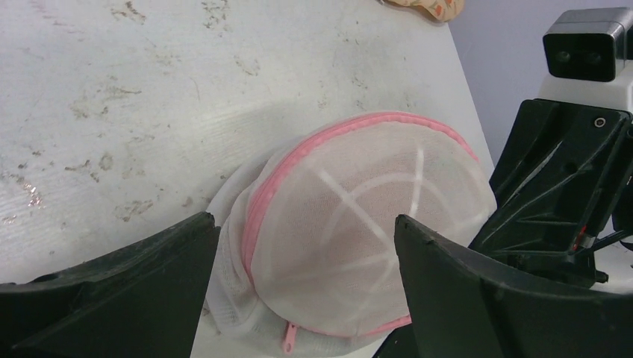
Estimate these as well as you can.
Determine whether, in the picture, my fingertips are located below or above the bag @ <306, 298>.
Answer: above
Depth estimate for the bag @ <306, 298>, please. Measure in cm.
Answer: 18.5 centimeters
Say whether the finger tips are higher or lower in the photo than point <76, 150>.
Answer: lower
